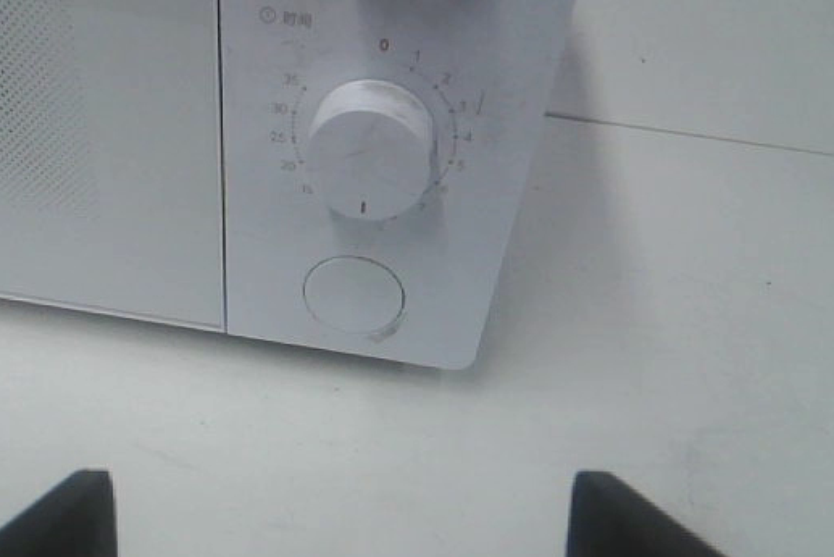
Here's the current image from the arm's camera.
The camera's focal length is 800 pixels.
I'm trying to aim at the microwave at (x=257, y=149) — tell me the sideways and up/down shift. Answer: 1.0 inches to the left, then 1.3 inches up
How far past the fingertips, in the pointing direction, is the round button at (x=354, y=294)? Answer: about 6.4 inches
